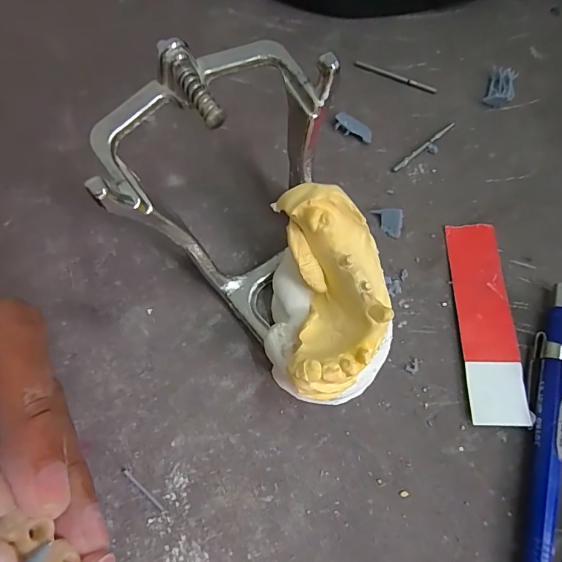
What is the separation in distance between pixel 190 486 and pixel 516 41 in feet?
0.89

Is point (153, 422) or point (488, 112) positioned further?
point (488, 112)

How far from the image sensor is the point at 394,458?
15.1 cm

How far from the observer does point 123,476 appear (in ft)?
0.49

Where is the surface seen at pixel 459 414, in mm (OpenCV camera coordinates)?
(68, 51, 156)

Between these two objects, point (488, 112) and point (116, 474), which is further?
point (488, 112)

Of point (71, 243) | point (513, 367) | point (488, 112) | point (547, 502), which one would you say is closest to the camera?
point (547, 502)

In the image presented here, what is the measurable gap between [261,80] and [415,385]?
0.17m

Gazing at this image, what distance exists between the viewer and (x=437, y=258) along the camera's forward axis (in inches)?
7.04

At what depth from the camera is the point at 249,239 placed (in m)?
0.18

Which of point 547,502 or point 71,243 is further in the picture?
point 71,243

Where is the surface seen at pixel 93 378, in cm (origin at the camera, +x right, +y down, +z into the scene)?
(-7.3, 3.8, 16.1)

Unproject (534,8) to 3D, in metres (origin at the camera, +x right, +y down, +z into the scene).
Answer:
(0.144, -0.155, 0.233)

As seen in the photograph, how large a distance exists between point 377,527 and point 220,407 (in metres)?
0.07

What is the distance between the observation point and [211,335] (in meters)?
0.17

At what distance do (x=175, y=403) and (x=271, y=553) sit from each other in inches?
2.42

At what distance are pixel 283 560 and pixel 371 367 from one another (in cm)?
7.2

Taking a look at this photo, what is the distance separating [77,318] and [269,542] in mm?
113

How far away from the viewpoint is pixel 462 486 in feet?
0.48

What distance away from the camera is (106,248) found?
181 mm

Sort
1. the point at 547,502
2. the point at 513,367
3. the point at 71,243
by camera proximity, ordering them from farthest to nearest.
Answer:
the point at 71,243
the point at 513,367
the point at 547,502

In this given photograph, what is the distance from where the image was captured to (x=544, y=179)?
194 mm

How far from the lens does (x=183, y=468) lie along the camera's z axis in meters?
0.15
